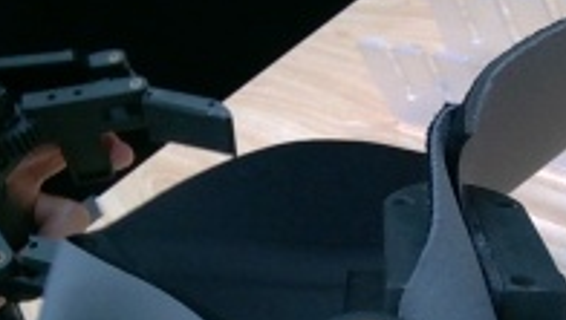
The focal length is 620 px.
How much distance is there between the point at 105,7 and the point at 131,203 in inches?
22.80

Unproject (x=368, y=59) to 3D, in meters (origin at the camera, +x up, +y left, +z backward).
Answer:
(0.065, -0.056, -0.407)

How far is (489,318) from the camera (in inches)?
2.88

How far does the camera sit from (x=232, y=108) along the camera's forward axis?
23.50 inches

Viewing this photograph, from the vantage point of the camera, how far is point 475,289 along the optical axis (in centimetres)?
7.7

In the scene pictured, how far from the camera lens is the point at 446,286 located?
3.08 inches

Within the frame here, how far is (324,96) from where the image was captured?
52.2 centimetres

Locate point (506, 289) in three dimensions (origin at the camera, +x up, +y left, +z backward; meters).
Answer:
(-0.017, -0.029, -0.076)

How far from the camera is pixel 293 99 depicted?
0.546 meters

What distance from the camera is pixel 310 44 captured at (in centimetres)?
62.4

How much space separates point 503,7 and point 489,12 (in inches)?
0.46

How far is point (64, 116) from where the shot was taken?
0.294m

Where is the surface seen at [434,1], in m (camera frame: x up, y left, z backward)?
(0.108, -0.104, -0.424)

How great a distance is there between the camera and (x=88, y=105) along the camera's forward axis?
293mm
